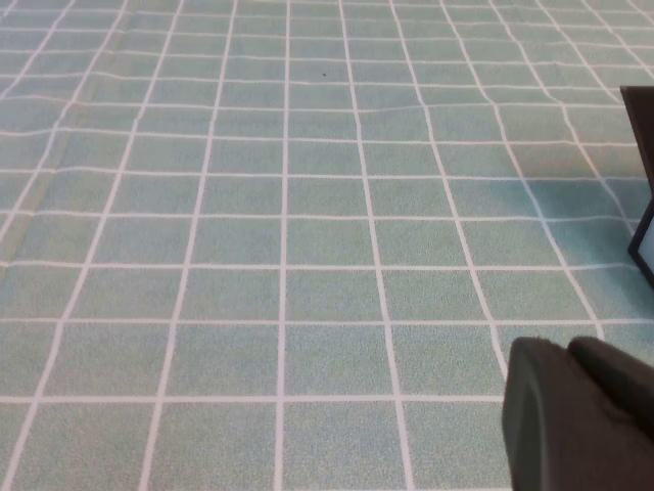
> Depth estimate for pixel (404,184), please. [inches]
14.3 in
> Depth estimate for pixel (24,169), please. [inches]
14.1 in
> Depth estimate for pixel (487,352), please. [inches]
10.7 in
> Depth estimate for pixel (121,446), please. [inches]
9.1 in
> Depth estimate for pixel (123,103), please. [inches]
16.5 in
